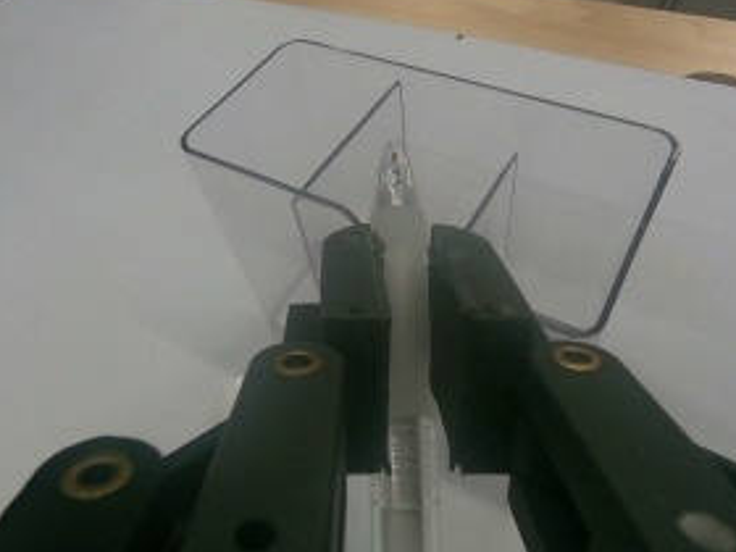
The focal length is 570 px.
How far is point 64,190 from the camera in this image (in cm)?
31.6

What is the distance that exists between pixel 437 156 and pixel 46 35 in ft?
1.233

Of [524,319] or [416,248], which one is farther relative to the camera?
[416,248]

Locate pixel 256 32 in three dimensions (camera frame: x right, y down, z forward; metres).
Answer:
(-0.078, -0.170, 0.397)

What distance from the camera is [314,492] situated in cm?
5.4

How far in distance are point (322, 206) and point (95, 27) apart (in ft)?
1.237

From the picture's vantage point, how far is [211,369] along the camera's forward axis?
238mm

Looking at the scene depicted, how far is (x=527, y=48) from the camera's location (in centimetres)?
35.3

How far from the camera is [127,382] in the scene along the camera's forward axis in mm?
238

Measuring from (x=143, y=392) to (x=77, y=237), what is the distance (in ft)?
0.350

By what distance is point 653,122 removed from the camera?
0.302 metres

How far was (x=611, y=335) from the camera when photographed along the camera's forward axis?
23.0 centimetres

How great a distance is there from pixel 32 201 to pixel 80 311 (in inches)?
3.66

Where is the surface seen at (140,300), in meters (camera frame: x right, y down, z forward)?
(-0.106, 0.012, 0.264)

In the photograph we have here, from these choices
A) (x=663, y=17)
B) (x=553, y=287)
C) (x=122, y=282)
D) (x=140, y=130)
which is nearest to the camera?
(x=553, y=287)

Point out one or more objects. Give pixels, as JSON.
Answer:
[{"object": "clear-barrelled pen", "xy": [403, 245]}, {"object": "clear three-compartment organiser", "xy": [605, 211]}]

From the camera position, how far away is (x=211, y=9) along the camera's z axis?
0.424 m

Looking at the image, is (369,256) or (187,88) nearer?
(369,256)
